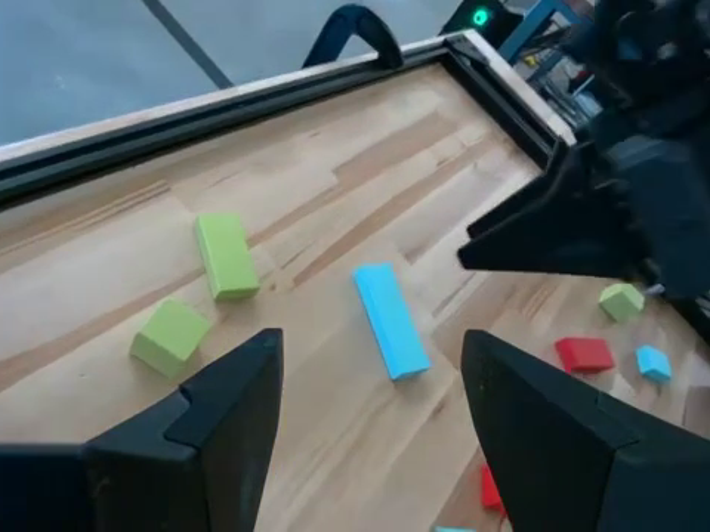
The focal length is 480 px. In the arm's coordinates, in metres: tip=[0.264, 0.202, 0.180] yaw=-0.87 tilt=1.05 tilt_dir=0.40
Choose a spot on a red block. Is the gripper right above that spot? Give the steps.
Red block: pixel (585, 352)
Going straight down, the gripper lands at: (192, 501)
Gap right in the image ~ 0.344 m
Gap up in the image ~ 0.155 m
Image right, in the arm's axes = (cos(yaw), sin(yaw)) = (cos(-0.87), sin(-0.87)) = (0.645, -0.764)
Image up, in the arm's axes = (-sin(yaw), cos(yaw)) = (0.764, 0.645)
Move = gap right * image right + gap up * image up = 0.344 * (0.645, -0.764) + 0.155 * (0.764, 0.645) = (0.340, -0.163) m
New position = tip + move = (0.264, 0.202) + (0.340, -0.163) = (0.604, 0.039) m
Length of the move = sqrt(0.340**2 + (-0.163)**2) = 0.377 m
Lined up (within 0.02 m)? 0.377 >= 0.02, so no
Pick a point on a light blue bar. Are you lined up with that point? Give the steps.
Light blue bar: pixel (392, 321)
Going straight down, the gripper lands at: (192, 501)
Gap right in the image ~ 0.125 m
Gap up in the image ~ 0.133 m
Image right, in the arm's axes = (cos(yaw), sin(yaw)) = (cos(-0.87), sin(-0.87)) = (0.645, -0.764)
Image up, in the arm's axes = (-sin(yaw), cos(yaw)) = (0.764, 0.645)
Move = gap right * image right + gap up * image up = 0.125 * (0.645, -0.764) + 0.133 * (0.764, 0.645) = (0.182, -0.010) m
New position = tip + move = (0.264, 0.202) + (0.182, -0.010) = (0.446, 0.192) m
Length of the move = sqrt(0.182**2 + (-0.010)**2) = 0.182 m
Lined up (within 0.02 m)? 0.182 >= 0.02, so no
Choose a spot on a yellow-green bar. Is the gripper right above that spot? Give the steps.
Yellow-green bar: pixel (227, 256)
Going straight down, the gripper lands at: (192, 501)
Gap right in the image ~ -0.006 m (measured in the arm's xy plane; from this camera angle, the point appears right of the landing spot)
Gap up in the image ~ 0.149 m
Image right, in the arm's axes = (cos(yaw), sin(yaw)) = (cos(-0.87), sin(-0.87)) = (0.645, -0.764)
Image up, in the arm's axes = (-sin(yaw), cos(yaw)) = (0.764, 0.645)
Move = gap right * image right + gap up * image up = -0.006 * (0.645, -0.764) + 0.149 * (0.764, 0.645) = (0.110, 0.101) m
New position = tip + move = (0.264, 0.202) + (0.110, 0.101) = (0.374, 0.303) m
Length of the move = sqrt(0.110**2 + 0.101**2) = 0.149 m
Lined up (within 0.02 m)? 0.149 >= 0.02, so no
